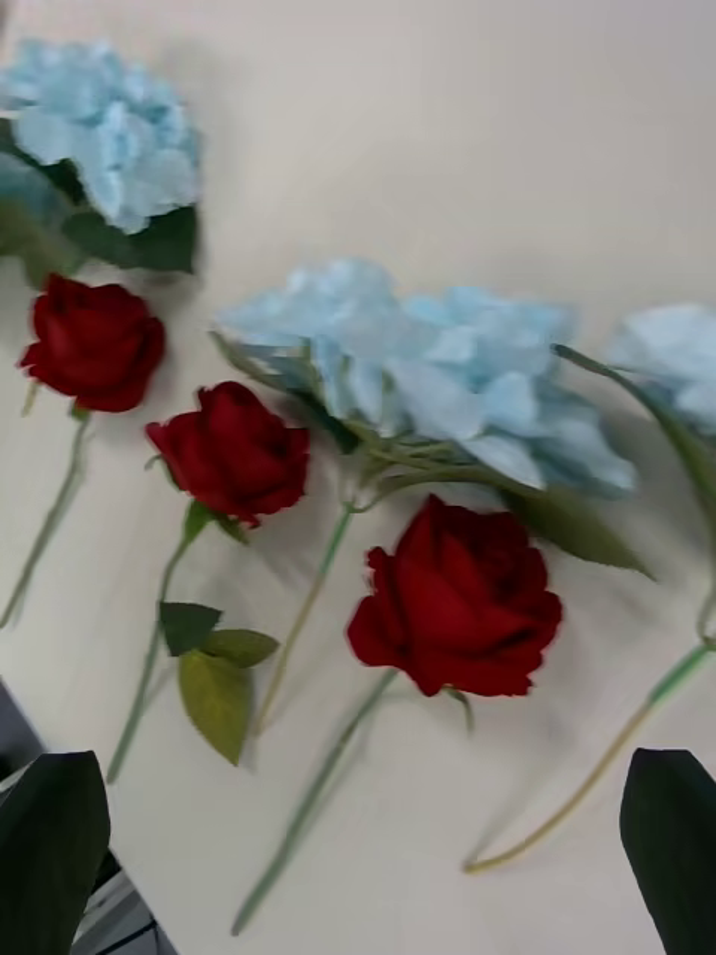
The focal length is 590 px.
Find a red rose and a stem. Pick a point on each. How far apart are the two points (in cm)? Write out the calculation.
Red rose: pixel (461, 599), depth ≈ 22.6 cm
Stem: pixel (297, 827), depth ≈ 34.1 cm
Offset in the image plane ≈ 17.5 cm
Depth offset = 34.1 - 22.6 = 11.5 cm
Straight-line distance = √(offset in the image plane² + depth offset²) = √(17.5² + 11.5²) = 20.9 cm
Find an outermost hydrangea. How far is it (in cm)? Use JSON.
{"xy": [130, 143], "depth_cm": 36.3}
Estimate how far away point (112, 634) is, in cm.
43.5
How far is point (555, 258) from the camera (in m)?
0.28
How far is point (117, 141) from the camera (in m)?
0.36
